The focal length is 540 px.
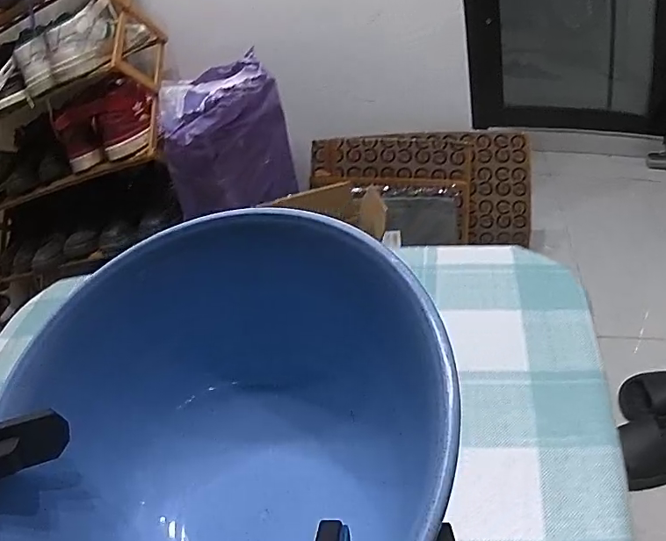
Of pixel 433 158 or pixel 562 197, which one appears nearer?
pixel 433 158

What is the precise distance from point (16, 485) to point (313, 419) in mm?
118

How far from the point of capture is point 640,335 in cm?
100.4

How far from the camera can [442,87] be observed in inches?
44.95

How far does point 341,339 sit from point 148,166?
1244mm

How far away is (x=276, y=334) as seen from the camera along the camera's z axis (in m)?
0.204

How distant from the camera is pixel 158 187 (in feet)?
4.101

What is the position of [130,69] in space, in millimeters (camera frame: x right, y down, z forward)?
(-412, -433, 1006)

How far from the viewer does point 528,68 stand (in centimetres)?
168.7

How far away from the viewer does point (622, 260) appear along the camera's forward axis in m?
1.224

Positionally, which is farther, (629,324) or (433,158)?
(433,158)

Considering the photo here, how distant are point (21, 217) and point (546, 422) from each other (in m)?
1.479

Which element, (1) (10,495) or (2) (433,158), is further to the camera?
(2) (433,158)

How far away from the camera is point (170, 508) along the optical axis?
19.5cm

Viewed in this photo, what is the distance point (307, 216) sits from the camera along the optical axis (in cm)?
18.1

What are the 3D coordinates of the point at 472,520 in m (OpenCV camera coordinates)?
(0.087, 0.154, 0.303)

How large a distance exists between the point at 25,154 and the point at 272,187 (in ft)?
2.083
